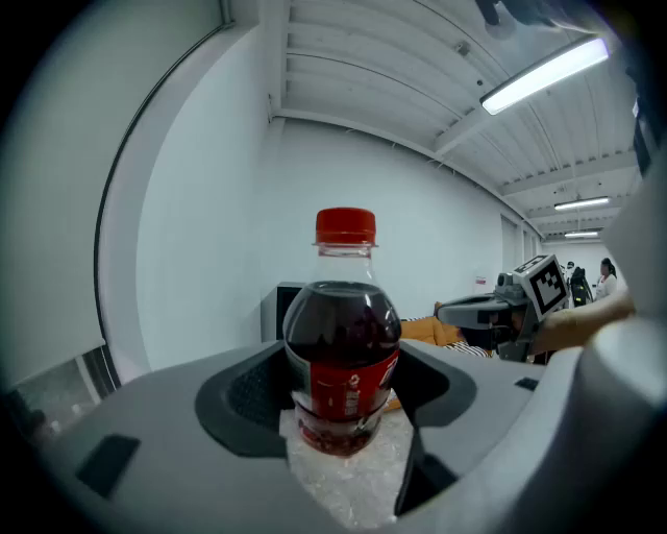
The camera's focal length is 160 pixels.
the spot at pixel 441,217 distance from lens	6.1 feet
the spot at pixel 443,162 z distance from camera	5.6 feet
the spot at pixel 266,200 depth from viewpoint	4.2 feet
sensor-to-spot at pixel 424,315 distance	5.8 feet
